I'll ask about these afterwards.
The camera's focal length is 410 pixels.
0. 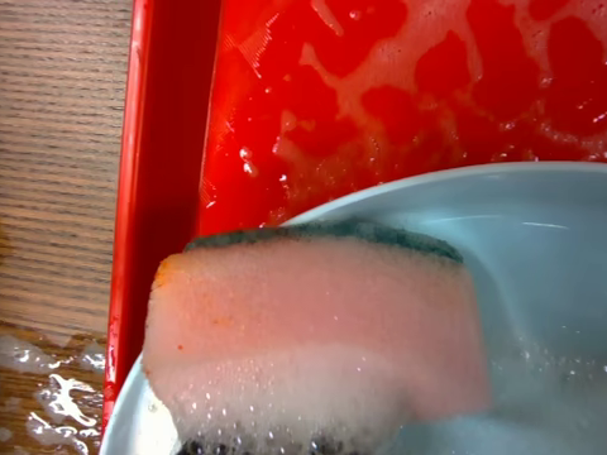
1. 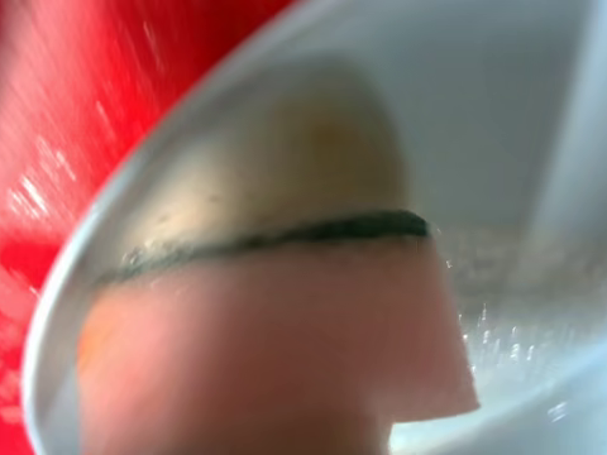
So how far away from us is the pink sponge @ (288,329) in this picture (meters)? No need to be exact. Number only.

0.08

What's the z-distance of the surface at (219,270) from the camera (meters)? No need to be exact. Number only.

0.08

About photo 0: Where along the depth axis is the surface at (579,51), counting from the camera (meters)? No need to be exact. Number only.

0.09

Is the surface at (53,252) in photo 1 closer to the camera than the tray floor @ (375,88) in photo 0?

Yes.

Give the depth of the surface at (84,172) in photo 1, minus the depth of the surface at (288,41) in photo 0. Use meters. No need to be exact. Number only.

-0.03

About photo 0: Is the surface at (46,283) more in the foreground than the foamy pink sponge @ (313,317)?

No.

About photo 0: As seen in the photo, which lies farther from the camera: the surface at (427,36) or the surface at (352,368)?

surface at (427,36)

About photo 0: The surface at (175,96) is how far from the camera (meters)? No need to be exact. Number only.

0.09

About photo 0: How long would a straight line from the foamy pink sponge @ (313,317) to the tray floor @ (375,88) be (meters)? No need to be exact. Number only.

0.05

